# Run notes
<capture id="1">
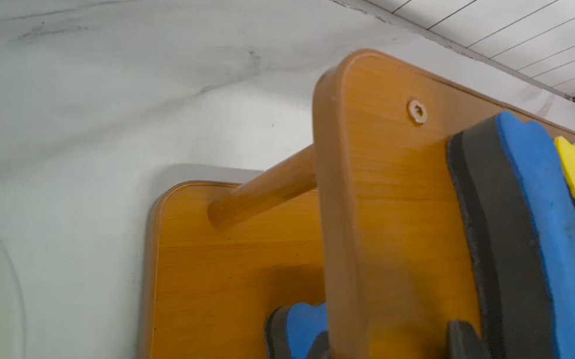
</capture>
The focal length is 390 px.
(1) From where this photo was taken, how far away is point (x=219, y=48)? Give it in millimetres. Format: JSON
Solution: {"value_mm": 249}
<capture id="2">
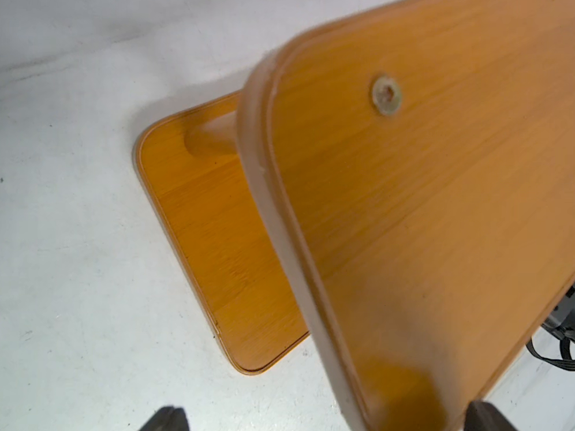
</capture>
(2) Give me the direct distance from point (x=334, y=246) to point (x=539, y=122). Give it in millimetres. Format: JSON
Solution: {"value_mm": 79}
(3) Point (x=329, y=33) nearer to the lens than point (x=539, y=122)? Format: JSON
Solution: {"value": true}
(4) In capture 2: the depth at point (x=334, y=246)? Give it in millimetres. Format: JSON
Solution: {"value_mm": 76}
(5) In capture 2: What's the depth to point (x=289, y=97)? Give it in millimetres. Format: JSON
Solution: {"value_mm": 68}
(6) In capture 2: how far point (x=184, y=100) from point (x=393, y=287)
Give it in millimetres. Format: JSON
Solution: {"value_mm": 154}
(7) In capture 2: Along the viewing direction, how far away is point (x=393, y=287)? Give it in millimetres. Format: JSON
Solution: {"value_mm": 84}
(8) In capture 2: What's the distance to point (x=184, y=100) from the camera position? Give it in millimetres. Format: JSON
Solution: {"value_mm": 199}
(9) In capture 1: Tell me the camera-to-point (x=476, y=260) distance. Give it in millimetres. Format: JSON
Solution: {"value_mm": 97}
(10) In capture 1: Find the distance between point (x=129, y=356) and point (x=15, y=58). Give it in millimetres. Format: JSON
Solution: {"value_mm": 128}
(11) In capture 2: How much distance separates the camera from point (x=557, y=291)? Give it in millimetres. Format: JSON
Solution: {"value_mm": 119}
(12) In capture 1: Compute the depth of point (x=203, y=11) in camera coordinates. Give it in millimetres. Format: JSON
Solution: {"value_mm": 248}
